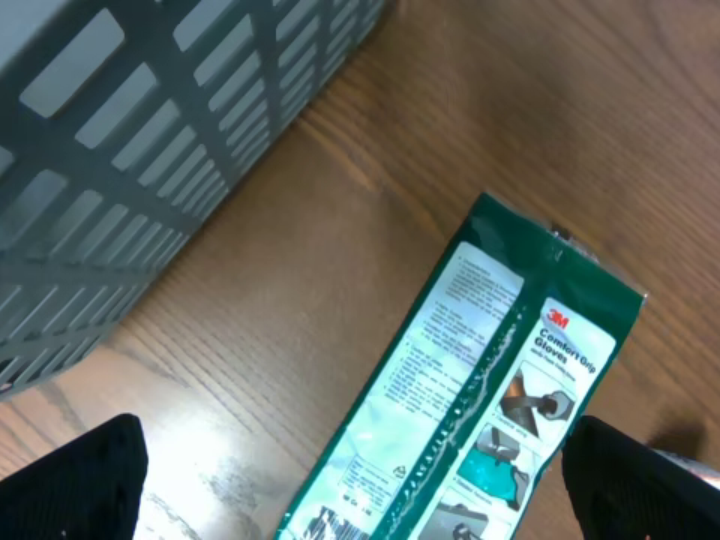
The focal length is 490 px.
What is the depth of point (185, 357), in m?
0.328
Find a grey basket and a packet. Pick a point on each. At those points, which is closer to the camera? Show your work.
Grey basket: pixel (42, 197), depth ≈ 12.6 cm
Packet: pixel (506, 344), depth ≈ 32.7 cm
Depths: 12.6 < 32.7
Answer: grey basket
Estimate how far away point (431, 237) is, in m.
0.344
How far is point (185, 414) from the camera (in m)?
0.325
